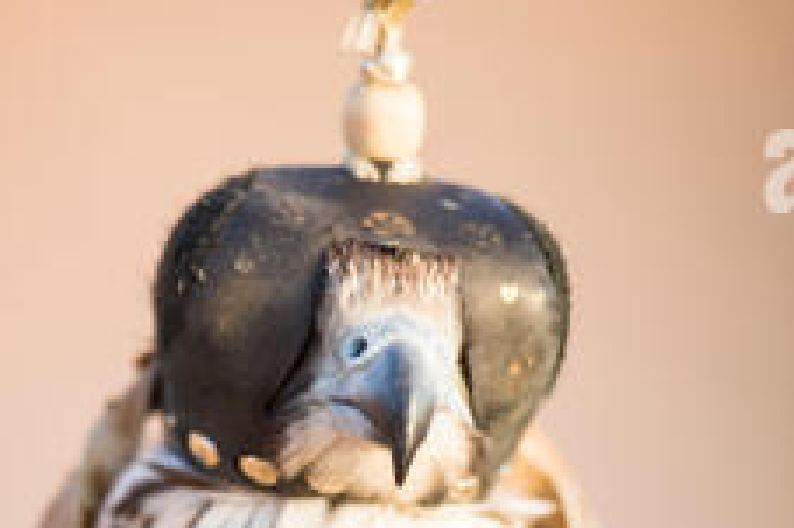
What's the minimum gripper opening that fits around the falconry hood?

5.4 centimetres

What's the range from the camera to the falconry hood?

42.1 centimetres

